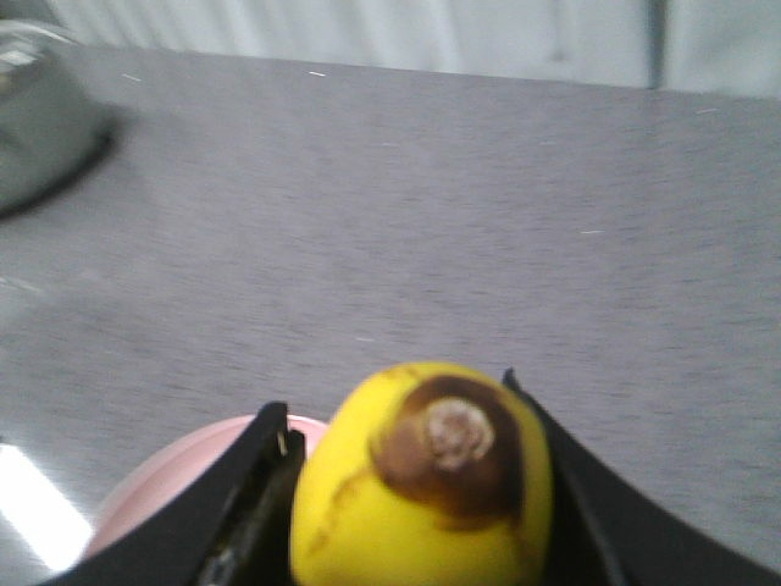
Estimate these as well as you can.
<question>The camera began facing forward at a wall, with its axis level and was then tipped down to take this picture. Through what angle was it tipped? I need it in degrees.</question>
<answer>45</answer>
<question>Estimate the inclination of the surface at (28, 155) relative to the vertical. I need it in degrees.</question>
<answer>2</answer>
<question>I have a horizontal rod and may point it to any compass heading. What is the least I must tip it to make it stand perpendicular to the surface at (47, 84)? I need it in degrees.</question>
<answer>4</answer>
